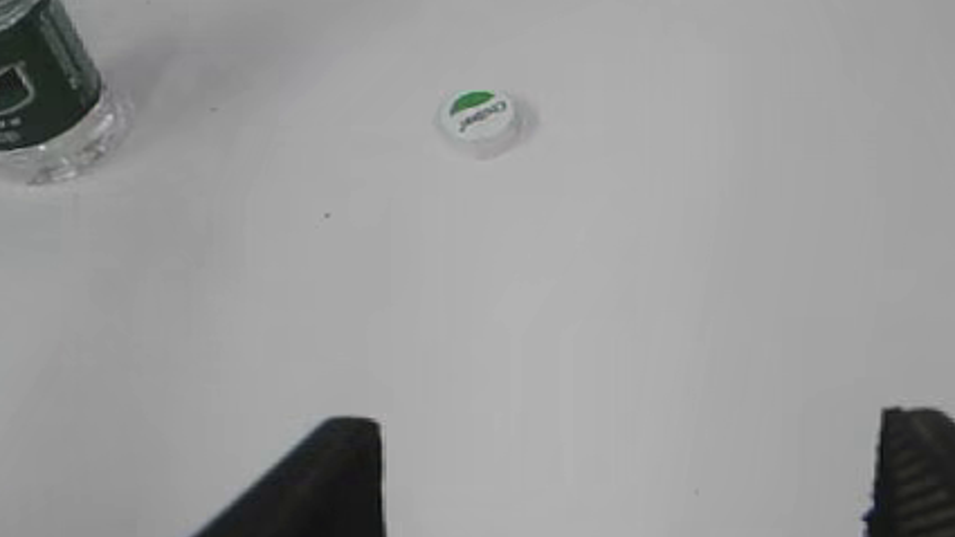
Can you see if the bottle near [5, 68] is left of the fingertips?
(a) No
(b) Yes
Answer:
b
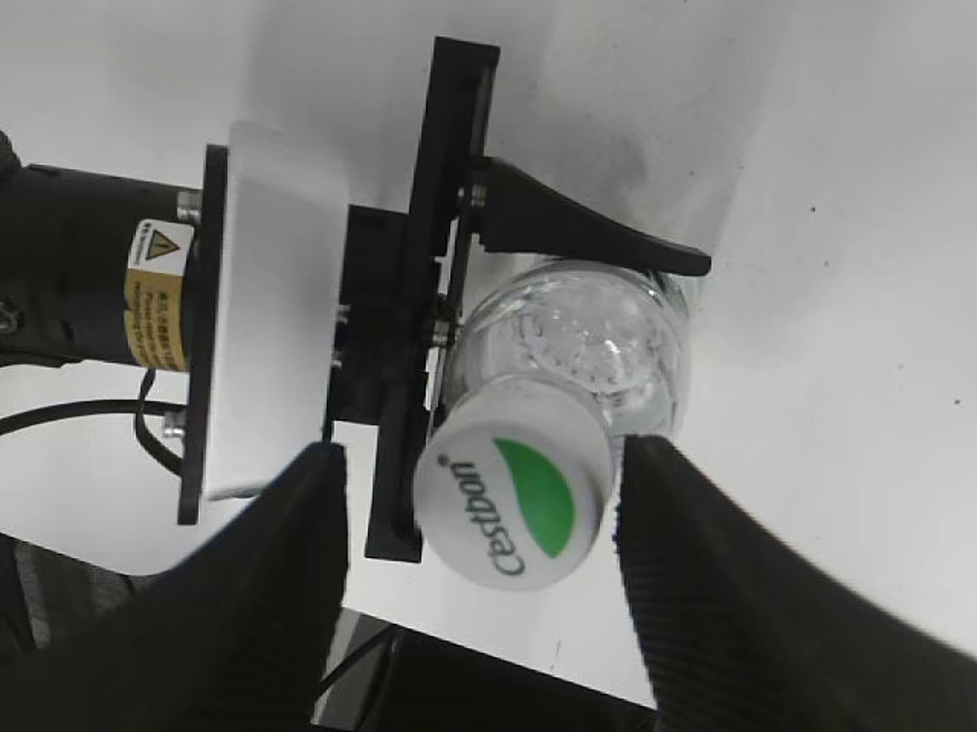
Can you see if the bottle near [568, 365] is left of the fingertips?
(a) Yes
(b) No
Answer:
b
